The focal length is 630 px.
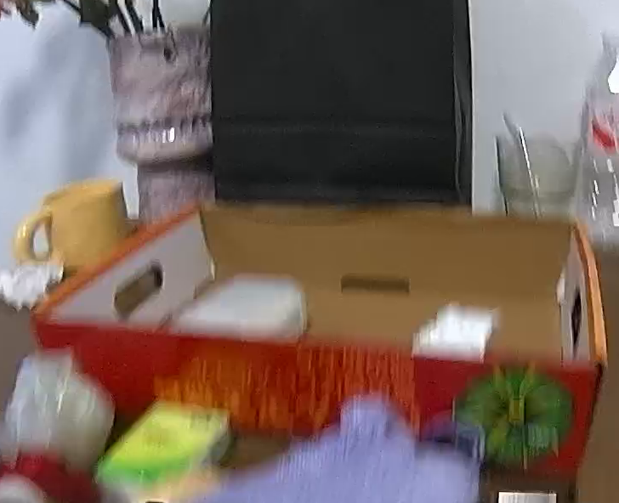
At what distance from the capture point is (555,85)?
2.041 ft

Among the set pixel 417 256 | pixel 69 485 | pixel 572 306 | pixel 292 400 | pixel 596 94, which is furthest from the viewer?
pixel 596 94

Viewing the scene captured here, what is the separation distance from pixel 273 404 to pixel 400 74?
357mm

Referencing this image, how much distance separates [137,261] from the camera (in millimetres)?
480

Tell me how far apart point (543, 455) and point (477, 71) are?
474mm

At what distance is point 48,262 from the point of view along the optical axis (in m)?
0.651

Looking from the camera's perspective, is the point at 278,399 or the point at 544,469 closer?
the point at 544,469

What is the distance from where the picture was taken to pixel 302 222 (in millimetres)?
541

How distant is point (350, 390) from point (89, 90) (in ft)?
2.319

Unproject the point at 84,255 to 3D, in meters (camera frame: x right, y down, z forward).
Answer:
(-0.244, -0.002, 0.659)

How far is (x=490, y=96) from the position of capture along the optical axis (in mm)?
654

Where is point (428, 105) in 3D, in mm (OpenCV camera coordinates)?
(106, -136, 564)

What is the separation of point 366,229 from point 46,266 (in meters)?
0.341

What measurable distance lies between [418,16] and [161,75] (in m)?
0.281

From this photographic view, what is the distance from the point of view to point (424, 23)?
1.778 ft

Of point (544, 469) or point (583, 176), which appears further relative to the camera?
point (583, 176)

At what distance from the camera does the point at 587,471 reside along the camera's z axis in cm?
29.4

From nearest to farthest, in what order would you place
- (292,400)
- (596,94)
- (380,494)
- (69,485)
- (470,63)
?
(380,494)
(69,485)
(292,400)
(596,94)
(470,63)

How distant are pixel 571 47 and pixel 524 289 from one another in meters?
0.289

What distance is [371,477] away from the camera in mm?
216

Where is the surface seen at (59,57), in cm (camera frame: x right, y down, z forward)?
(-36.8, -29.6, 85.6)

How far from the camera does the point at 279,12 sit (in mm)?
599

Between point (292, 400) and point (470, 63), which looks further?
point (470, 63)
